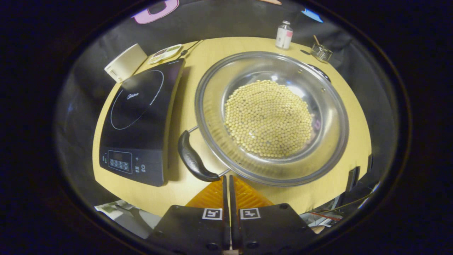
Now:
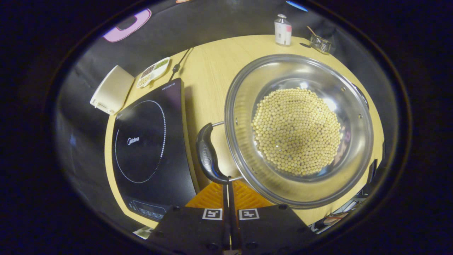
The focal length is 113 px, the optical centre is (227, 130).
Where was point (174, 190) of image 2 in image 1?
[147, 132]
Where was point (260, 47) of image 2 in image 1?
[259, 47]
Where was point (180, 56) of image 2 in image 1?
[190, 45]
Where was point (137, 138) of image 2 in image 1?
[136, 93]
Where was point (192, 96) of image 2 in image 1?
[188, 73]
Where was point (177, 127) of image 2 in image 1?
[169, 87]
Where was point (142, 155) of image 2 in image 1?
[135, 106]
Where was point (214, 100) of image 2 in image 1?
hidden
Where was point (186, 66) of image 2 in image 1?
[192, 52]
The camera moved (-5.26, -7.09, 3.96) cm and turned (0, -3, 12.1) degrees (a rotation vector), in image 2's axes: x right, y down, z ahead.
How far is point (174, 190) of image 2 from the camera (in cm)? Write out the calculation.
Match in image 1: (147, 132)
Lens distortion: too large to triangulate
Depth ≈ 13.9 cm
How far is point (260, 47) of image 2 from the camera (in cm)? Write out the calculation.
Match in image 1: (259, 47)
Lens distortion: too large to triangulate
Depth ≈ 28.2 cm
